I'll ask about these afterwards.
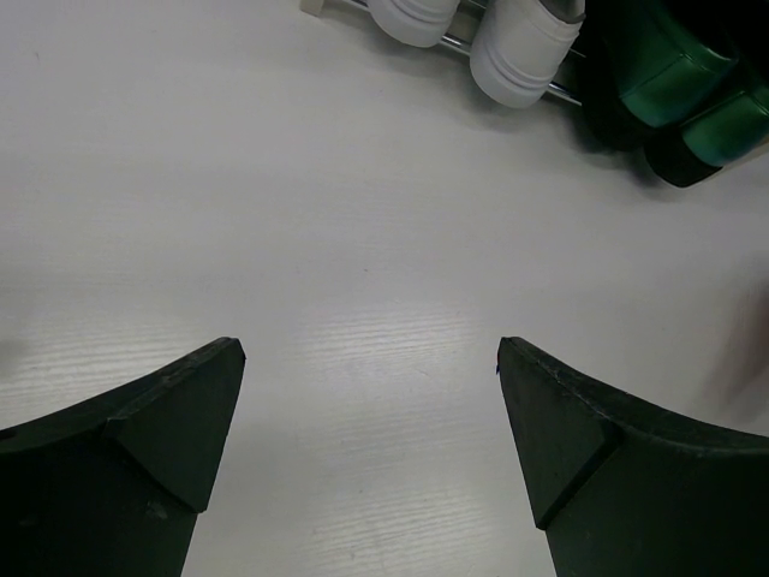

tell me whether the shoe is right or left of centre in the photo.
Right.
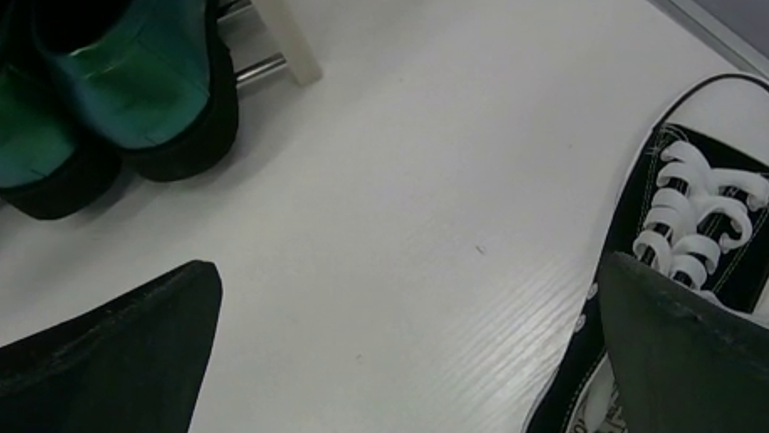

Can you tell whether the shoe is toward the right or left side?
Left.
